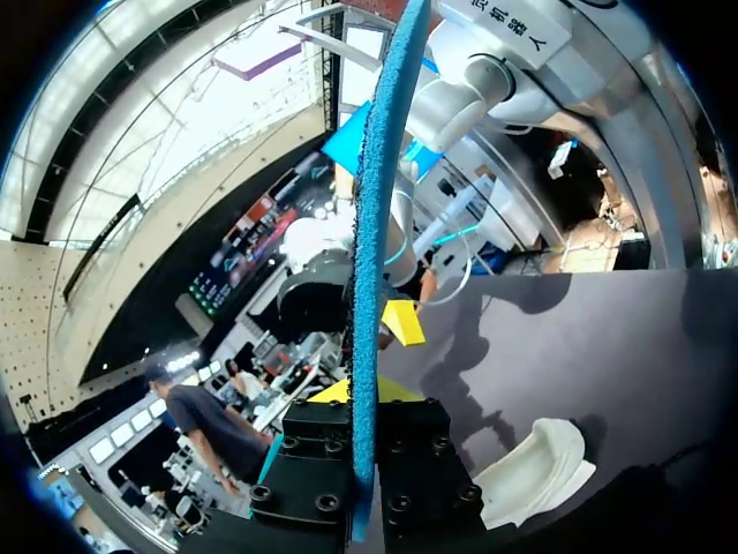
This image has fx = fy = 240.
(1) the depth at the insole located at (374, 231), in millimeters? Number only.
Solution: 56
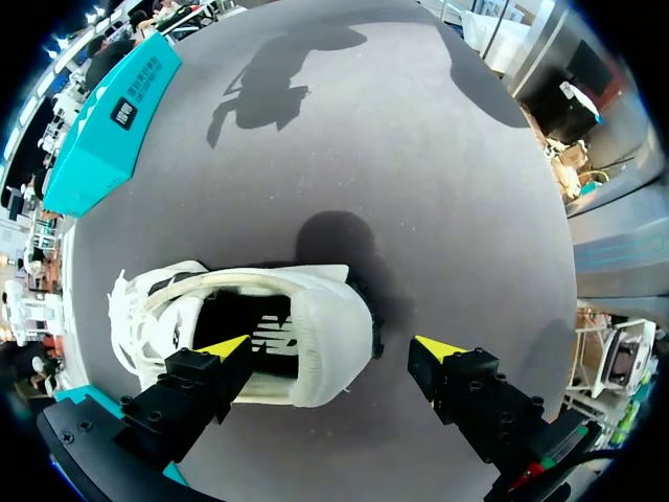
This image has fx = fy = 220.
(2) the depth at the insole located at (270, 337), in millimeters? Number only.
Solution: 146
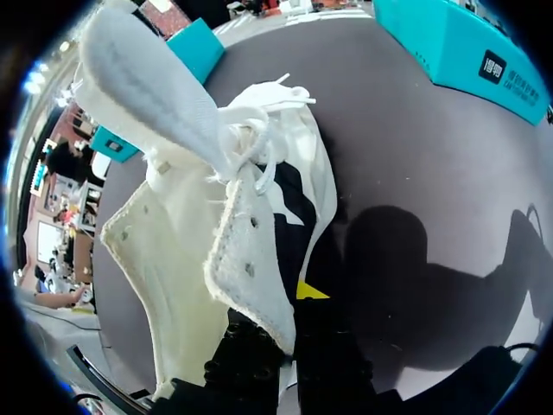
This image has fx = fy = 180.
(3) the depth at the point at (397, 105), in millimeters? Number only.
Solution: 154
